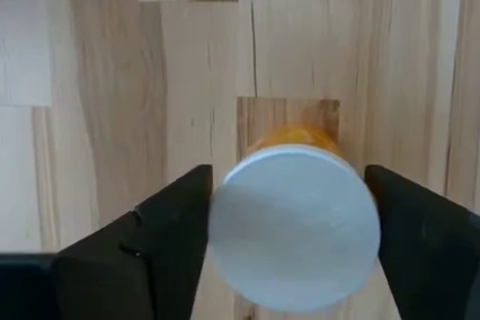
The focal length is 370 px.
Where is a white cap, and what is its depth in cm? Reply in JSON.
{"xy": [294, 224], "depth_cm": 9.3}
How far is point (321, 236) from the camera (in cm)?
9.3
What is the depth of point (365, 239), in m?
0.092
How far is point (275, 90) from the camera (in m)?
0.160
